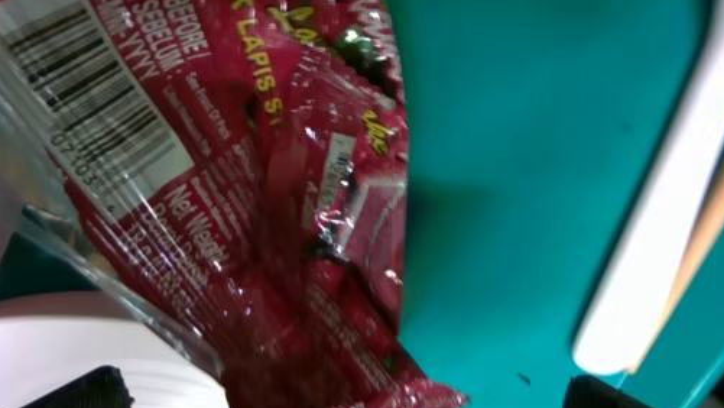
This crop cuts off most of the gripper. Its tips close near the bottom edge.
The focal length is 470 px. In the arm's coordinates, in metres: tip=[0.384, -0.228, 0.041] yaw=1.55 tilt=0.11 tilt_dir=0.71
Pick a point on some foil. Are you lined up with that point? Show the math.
Foil: at (273, 240)
Spot straight below the gripper: (340, 377)
Error right in the picture ~ -0.013 m
Error up in the picture ~ 0.028 m
Picture right, in the arm's axes = (cos(yaw), sin(yaw)) = (cos(1.55), sin(1.55)) = (0.021, 1.000)
Picture up, in the arm's axes = (-sin(yaw), cos(yaw)) = (-1.000, 0.021)
Move = error right * picture right + error up * picture up = -0.013 * (0.021, 1.000) + 0.028 * (-1.000, 0.021) = (-0.028, -0.012) m
Goal = tip + move = (0.384, -0.228) + (-0.028, -0.012) = (0.356, -0.240) m
Distance to move = sqrt((-0.028)**2 + (-0.012)**2) = 0.030 m
Lined up (within 0.02 m)? 0.030 >= 0.02, so no
